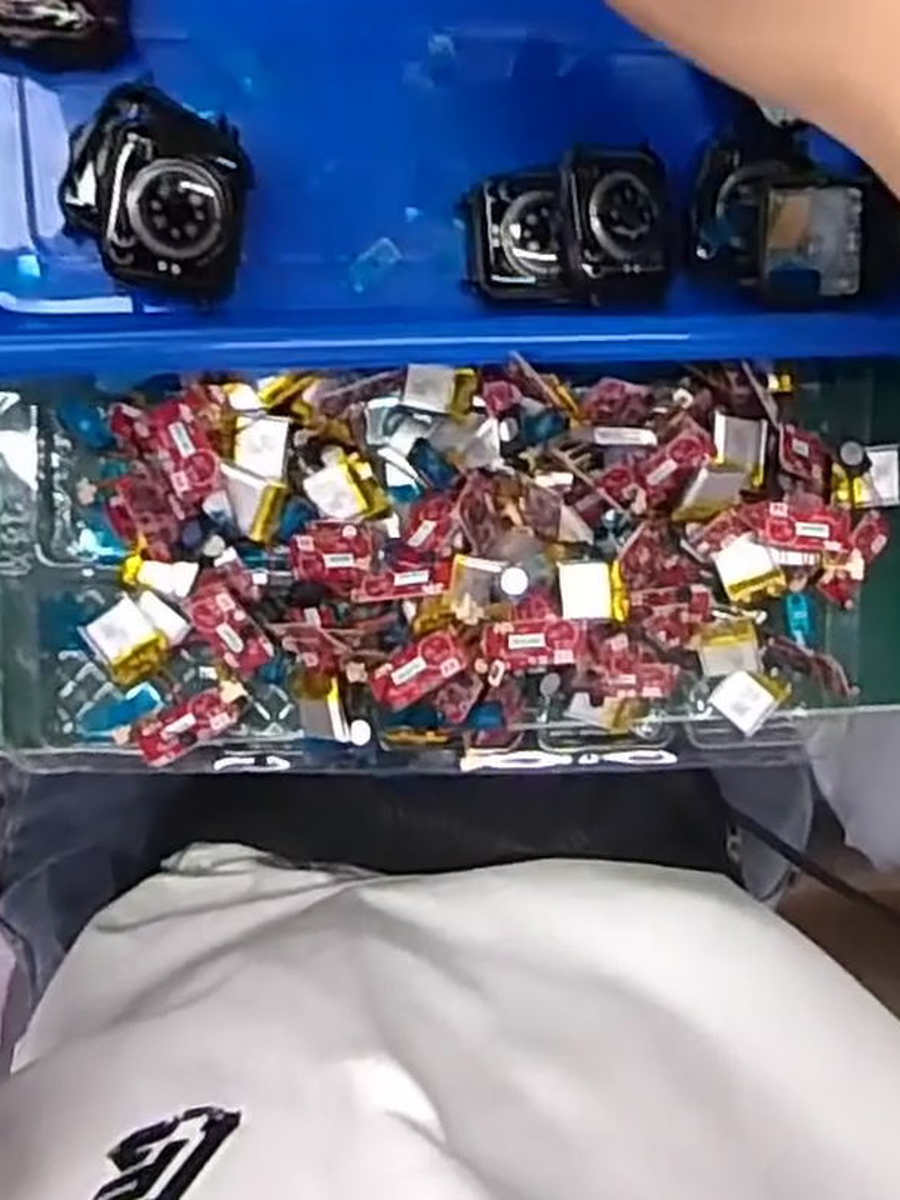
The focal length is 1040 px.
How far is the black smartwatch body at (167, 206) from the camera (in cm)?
28.1
